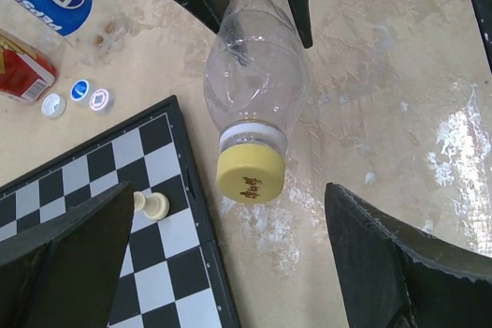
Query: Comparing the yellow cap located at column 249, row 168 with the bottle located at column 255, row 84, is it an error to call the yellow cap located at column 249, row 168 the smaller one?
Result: No
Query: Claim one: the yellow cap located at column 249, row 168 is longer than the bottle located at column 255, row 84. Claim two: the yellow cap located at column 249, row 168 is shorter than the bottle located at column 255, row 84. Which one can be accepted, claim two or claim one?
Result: Claim two
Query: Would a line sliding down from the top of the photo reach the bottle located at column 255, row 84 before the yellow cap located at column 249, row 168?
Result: Yes
